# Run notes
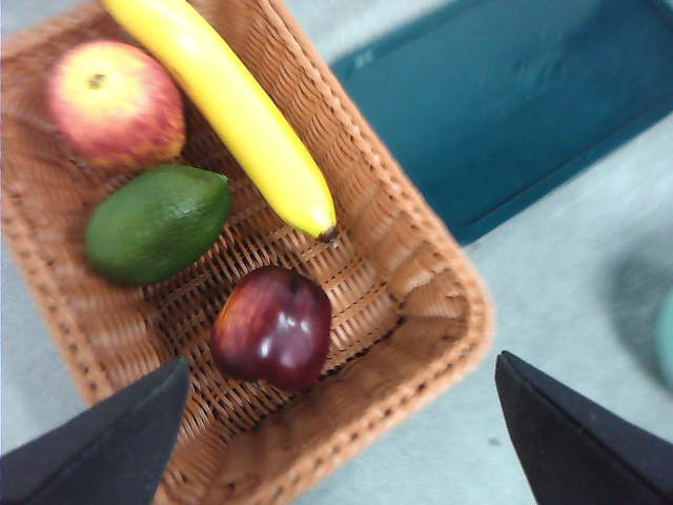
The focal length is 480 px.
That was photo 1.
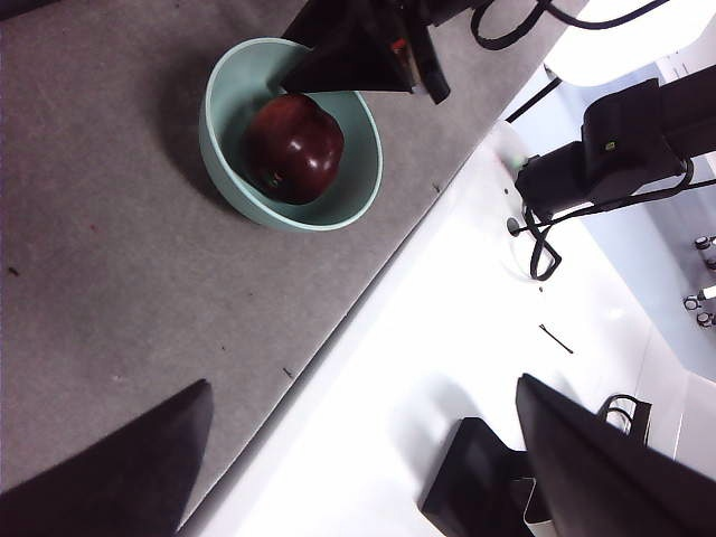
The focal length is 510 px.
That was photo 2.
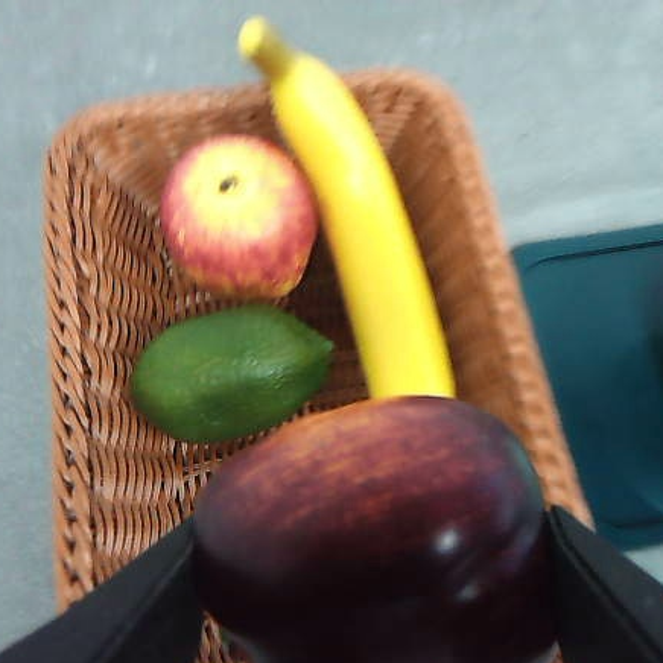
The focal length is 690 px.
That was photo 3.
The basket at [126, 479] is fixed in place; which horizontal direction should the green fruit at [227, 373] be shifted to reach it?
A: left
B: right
A
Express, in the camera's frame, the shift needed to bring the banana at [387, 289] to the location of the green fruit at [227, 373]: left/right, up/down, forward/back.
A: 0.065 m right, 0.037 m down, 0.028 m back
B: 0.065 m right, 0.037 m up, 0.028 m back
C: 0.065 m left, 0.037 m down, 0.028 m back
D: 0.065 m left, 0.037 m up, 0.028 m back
C
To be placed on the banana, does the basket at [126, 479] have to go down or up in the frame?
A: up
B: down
A
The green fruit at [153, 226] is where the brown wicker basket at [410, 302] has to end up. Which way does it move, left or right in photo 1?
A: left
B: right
A
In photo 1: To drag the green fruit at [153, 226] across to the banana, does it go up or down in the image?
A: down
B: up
B
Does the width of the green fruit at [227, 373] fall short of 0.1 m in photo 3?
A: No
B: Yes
B
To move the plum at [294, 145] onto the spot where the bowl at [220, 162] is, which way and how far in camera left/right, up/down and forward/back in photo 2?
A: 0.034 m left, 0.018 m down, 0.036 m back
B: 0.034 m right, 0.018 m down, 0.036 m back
A
